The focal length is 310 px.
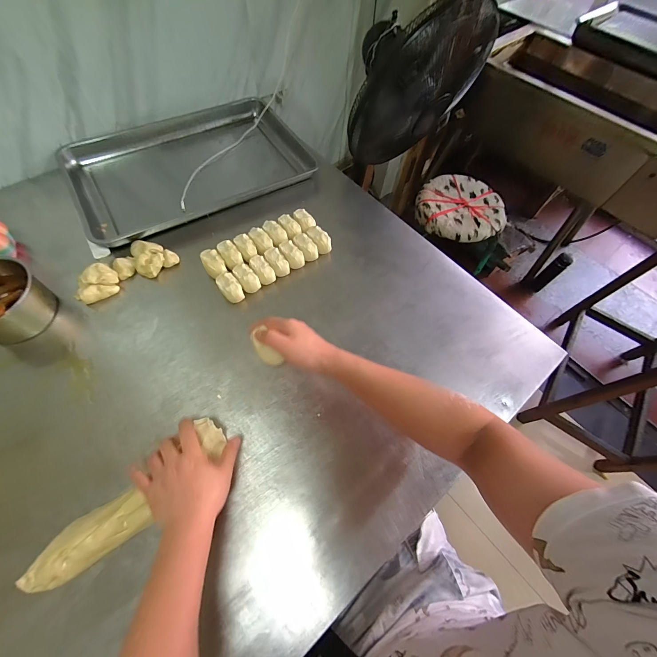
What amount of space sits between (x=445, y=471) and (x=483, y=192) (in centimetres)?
101.4

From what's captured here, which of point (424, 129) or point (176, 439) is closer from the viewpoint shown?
point (176, 439)

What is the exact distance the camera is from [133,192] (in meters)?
0.979

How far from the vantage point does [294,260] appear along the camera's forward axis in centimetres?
71.9

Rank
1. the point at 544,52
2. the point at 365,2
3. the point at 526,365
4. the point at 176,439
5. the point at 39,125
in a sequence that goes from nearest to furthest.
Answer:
the point at 176,439 → the point at 526,365 → the point at 39,125 → the point at 365,2 → the point at 544,52

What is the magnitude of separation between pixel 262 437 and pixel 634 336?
4.973 ft

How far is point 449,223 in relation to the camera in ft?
3.481

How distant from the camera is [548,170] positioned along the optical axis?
134.2cm

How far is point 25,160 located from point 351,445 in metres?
1.115

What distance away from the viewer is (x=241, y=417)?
0.569 m

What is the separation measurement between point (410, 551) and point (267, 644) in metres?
0.243

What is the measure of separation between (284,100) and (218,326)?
0.936 metres

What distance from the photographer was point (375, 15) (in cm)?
100.9

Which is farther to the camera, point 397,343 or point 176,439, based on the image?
point 397,343

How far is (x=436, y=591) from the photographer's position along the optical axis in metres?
0.454

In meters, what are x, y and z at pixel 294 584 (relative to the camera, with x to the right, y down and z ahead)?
(-0.051, 0.388, 0.462)

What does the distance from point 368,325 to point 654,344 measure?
121.7cm

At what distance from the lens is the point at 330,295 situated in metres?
0.711

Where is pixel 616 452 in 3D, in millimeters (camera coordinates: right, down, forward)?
(958, 411, 1015)

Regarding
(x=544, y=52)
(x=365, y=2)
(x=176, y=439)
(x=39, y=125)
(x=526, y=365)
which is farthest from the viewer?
(x=544, y=52)

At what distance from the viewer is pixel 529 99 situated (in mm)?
1105

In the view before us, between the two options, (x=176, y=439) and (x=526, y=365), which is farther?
(x=526, y=365)

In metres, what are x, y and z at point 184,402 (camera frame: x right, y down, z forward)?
(-0.274, 0.141, 0.583)
